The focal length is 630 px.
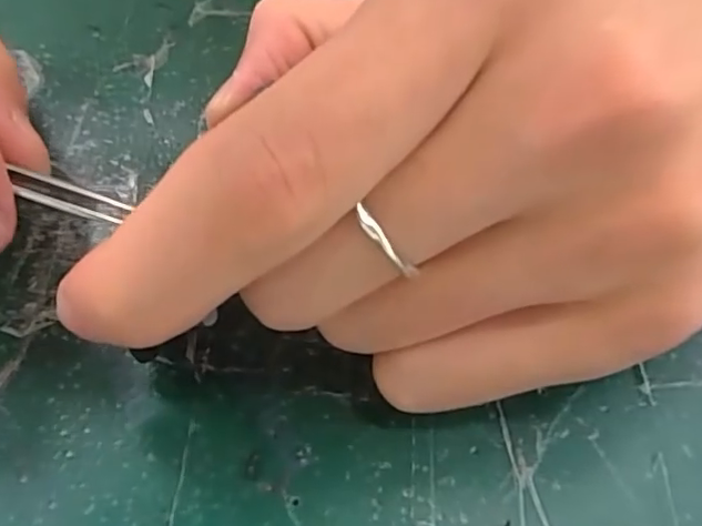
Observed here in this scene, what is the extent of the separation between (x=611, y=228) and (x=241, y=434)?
70 millimetres

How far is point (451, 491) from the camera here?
10.9 cm

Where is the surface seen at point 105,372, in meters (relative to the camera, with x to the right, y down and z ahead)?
(-0.049, 0.022, 0.117)

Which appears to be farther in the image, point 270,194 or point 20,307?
point 20,307

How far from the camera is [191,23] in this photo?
19.5cm

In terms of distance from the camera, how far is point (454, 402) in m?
0.11

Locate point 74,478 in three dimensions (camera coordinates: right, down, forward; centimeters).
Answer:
(-5.0, 3.9, 10.4)

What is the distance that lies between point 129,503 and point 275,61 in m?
0.09

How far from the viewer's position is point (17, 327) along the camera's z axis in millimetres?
121

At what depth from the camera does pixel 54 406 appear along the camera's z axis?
0.11 meters

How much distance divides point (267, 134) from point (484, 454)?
7.0 cm

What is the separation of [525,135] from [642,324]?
0.121ft

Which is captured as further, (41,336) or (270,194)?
(41,336)

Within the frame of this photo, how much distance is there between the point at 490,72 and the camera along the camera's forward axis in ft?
0.28

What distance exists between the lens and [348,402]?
0.12 metres

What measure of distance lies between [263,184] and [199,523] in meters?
0.06

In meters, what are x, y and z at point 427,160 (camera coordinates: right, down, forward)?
(0.009, -0.013, 0.086)

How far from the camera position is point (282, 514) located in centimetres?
10.3

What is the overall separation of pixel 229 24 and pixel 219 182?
13.3cm

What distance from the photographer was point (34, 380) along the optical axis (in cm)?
11.5
